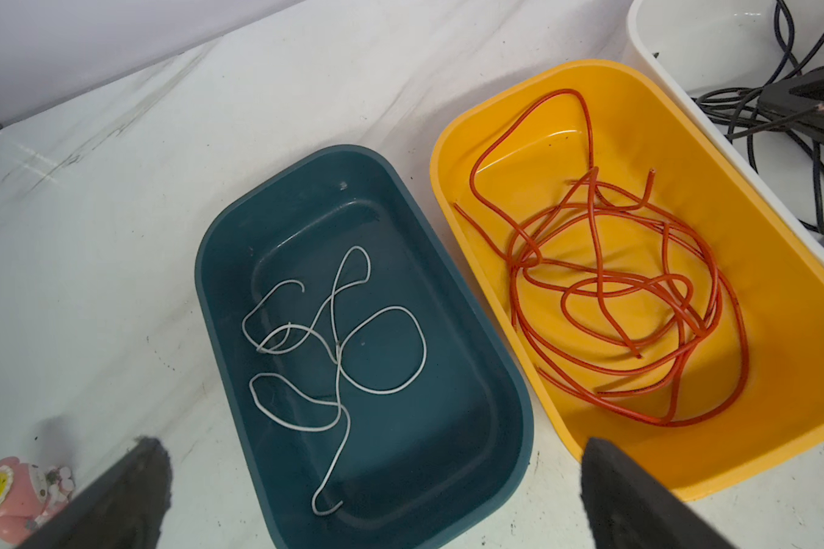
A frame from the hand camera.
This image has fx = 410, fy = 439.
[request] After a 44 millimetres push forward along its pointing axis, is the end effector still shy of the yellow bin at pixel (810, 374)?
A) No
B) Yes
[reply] B
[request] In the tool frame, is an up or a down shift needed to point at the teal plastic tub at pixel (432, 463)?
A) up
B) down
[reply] B
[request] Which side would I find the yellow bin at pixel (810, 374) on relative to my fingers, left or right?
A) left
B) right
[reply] B
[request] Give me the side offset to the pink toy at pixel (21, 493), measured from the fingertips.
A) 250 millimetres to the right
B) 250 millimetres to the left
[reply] B
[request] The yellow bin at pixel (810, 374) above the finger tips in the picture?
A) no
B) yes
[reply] B
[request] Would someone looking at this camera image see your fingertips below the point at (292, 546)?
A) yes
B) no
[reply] B
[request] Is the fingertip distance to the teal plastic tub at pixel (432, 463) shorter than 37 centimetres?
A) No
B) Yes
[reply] B
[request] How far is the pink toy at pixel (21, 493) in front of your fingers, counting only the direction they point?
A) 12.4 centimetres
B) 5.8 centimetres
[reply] A
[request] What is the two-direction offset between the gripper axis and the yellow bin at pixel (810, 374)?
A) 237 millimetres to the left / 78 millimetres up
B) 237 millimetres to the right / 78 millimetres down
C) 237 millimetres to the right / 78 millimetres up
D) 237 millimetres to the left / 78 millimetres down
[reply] B
